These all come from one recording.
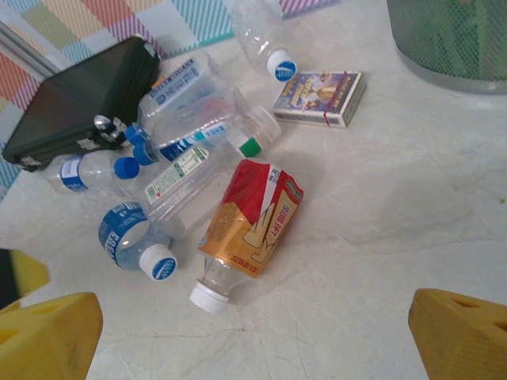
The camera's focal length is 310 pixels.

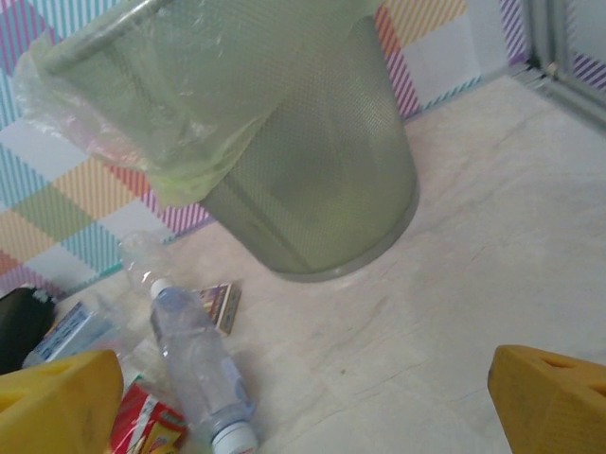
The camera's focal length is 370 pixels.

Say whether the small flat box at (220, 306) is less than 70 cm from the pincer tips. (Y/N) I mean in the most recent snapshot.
Y.
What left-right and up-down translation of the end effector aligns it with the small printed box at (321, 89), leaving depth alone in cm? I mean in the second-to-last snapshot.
Shift 7.3 cm to the right and 2.4 cm up.
